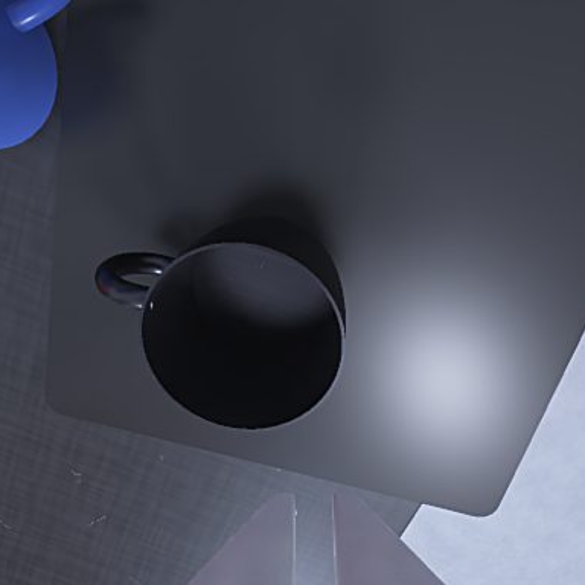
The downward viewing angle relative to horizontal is 69 degrees.
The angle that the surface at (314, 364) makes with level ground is 86 degrees.
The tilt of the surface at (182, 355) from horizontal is 88 degrees.
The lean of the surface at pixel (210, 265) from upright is 90 degrees.
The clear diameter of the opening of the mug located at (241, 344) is 3 inches.
